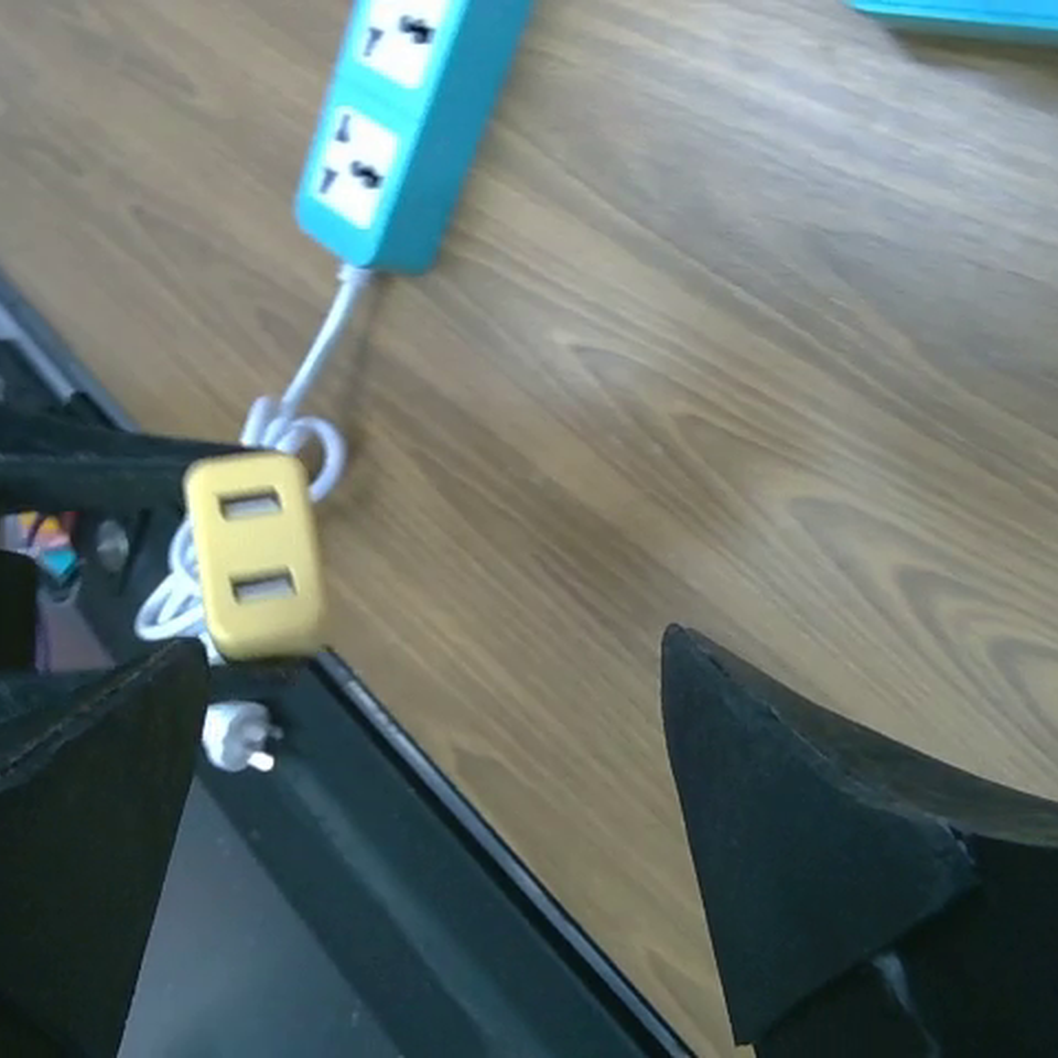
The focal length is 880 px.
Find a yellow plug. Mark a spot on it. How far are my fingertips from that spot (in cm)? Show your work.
Where the fingertips would meet: at (432, 648), depth ~ 14.9 cm
Yellow plug: at (250, 505), depth ~ 18.7 cm
Forward = object depth - fingertip depth = 18.7 - 14.9 = 3.8 cm
Right of the fingertips ~ -4.0 cm
Down from the fingertips ~ -2.6 cm
Total distance = sqrt(forward**2 + right**2 + down**2) = sqrt(3.8**2 + (-4.0)**2 + (-2.6)**2) = 6.1 cm
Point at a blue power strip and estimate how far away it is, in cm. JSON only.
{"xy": [422, 67], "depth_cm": 28.6}
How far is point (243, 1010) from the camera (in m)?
0.506
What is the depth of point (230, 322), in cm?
42.0
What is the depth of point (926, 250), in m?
0.228
